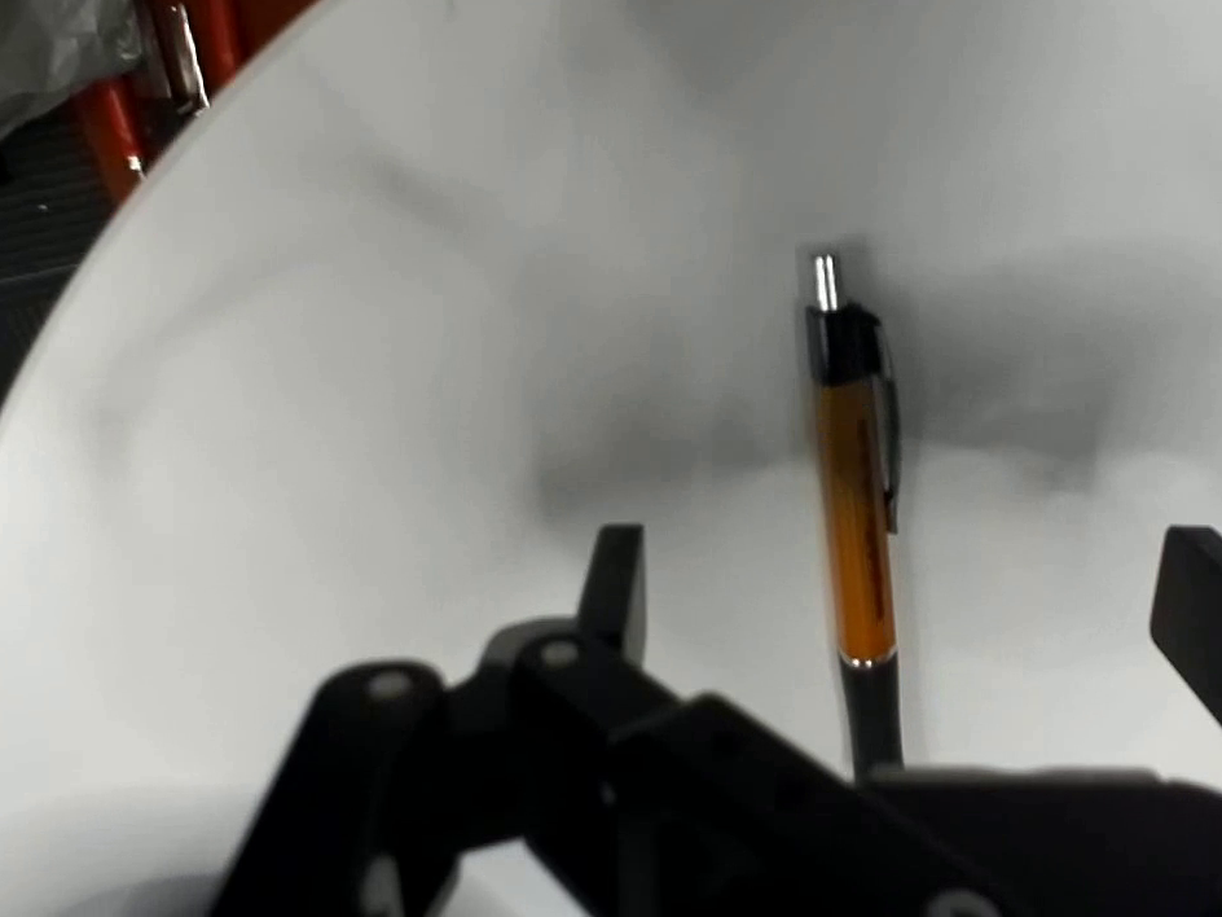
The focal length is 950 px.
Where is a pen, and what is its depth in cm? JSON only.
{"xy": [858, 516], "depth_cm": 19.0}
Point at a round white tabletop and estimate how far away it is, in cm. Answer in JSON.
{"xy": [311, 529], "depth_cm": 20.4}
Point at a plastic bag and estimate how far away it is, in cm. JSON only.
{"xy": [1, 62], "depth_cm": 74.8}
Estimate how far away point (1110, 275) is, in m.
0.181
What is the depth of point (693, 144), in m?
0.174
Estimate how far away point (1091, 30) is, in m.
0.165
